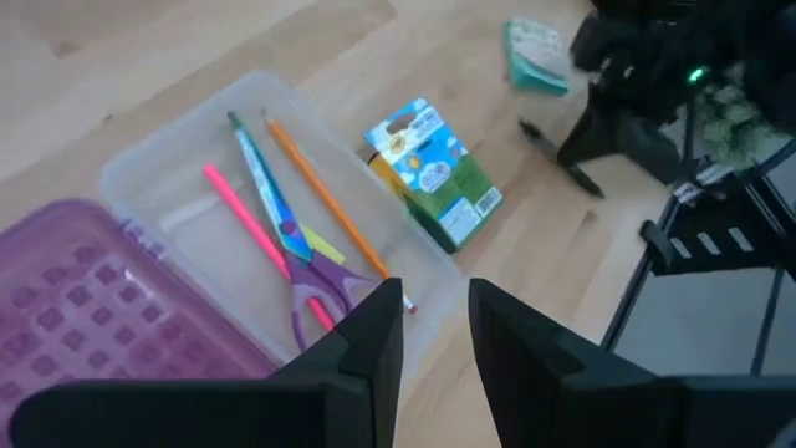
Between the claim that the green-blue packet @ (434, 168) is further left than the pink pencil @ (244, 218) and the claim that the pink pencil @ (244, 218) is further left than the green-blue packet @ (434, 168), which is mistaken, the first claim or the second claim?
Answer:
the first claim
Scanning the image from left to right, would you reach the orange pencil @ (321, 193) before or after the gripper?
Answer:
before
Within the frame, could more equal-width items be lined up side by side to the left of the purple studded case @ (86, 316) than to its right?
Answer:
no
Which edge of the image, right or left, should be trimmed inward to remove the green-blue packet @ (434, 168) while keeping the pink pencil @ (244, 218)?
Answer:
right
